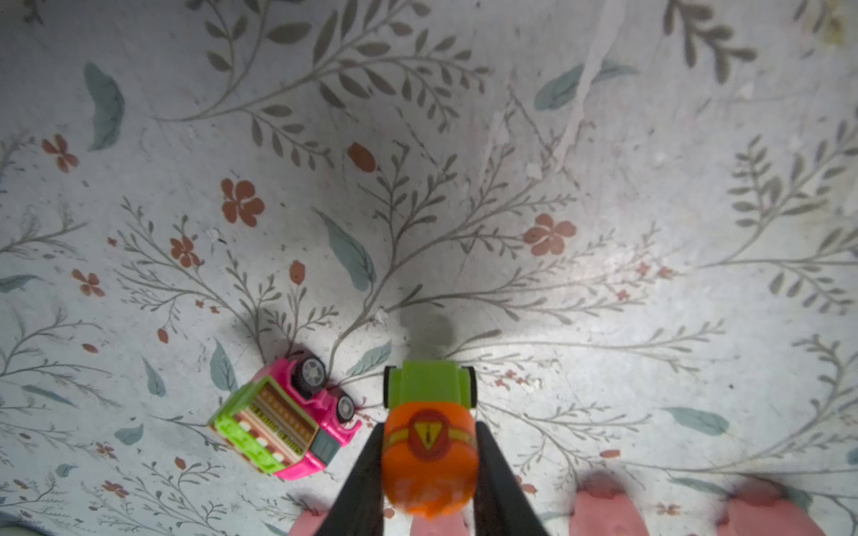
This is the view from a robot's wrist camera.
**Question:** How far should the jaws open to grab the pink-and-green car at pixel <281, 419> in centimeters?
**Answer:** 4.4 cm

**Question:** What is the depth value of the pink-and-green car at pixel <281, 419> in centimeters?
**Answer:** 11.0 cm

